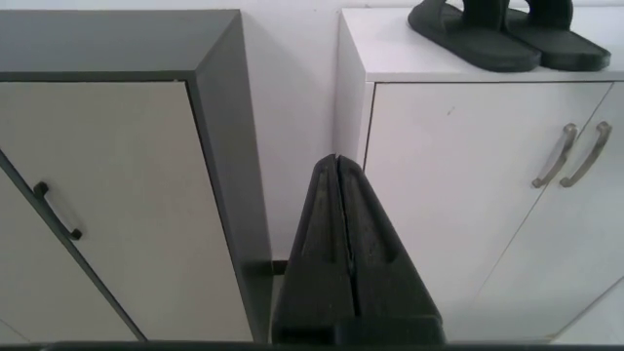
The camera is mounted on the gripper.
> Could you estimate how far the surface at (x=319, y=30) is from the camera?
595mm.
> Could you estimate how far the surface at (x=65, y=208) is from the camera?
441mm.
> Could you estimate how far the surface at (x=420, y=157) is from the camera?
419mm.
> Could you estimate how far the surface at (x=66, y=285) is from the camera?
553mm.
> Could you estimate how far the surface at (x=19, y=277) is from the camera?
531mm.
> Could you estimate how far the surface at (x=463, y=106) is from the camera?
376mm.
